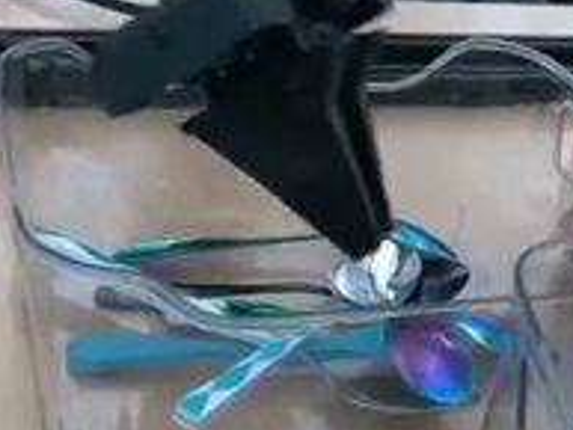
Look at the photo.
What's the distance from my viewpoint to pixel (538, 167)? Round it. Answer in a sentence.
The estimated depth of pixel (538, 167) from the camera is 24 in.
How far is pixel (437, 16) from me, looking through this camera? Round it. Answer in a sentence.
The range from the camera to pixel (437, 16) is 30 in.
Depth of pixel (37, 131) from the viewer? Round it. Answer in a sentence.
From the lens, pixel (37, 131) is about 22 in away.
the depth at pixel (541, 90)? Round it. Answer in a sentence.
The distance between the camera and pixel (541, 90) comes out to 27 in.
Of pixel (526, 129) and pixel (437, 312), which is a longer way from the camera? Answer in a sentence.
Comparing pixel (526, 129) with pixel (437, 312), the object at greater depth is pixel (526, 129).
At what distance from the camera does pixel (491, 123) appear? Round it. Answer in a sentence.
Pixel (491, 123) has a depth from the camera of 26 in.
